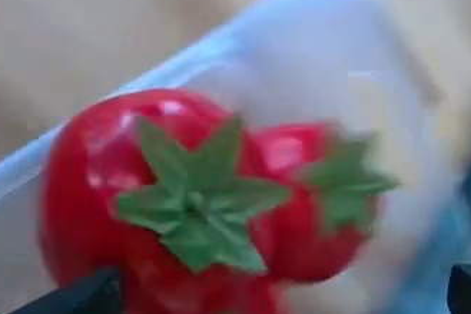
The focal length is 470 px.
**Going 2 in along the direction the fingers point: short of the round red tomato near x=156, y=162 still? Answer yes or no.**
no

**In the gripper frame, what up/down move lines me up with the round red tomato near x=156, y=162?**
It's 0.9 in up in the gripper's frame.

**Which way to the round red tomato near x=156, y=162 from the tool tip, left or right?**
I'd say left.

